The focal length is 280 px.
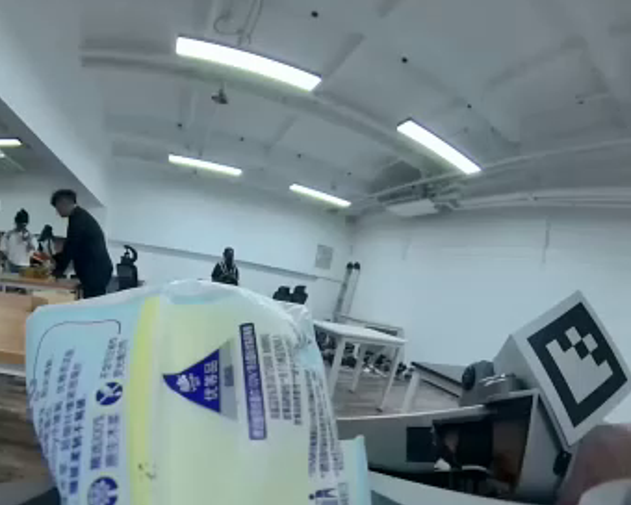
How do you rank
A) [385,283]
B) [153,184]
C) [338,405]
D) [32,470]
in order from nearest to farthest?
[32,470]
[338,405]
[153,184]
[385,283]

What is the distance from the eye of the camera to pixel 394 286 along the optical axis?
6.230 m

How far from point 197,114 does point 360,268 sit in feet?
16.193

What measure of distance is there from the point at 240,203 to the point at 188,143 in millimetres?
1883

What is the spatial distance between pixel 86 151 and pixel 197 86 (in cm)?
184.1

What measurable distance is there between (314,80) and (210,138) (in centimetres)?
299.8

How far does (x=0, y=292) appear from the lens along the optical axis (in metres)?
0.894

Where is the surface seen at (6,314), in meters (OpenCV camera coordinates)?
(-1.116, 0.155, 0.607)

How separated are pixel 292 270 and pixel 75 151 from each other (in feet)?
16.828

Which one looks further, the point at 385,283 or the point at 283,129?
the point at 385,283

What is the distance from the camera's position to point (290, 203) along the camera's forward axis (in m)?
6.869

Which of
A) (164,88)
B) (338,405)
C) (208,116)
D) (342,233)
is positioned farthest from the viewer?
(342,233)

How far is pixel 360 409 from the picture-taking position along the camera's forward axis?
283.0 centimetres

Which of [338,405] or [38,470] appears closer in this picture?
[38,470]

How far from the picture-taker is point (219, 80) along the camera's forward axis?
10.863 feet

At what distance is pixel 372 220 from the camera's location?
731.9 centimetres

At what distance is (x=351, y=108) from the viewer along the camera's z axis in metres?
4.051

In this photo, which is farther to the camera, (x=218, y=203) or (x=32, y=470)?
(x=218, y=203)

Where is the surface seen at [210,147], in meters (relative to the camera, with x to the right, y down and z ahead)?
(-1.751, -1.981, 4.945)

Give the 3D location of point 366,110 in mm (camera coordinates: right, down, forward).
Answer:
(789, -1988, 4177)

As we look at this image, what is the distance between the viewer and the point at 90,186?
3590 millimetres

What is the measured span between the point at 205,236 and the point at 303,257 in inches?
95.77

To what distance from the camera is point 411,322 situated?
5605 mm
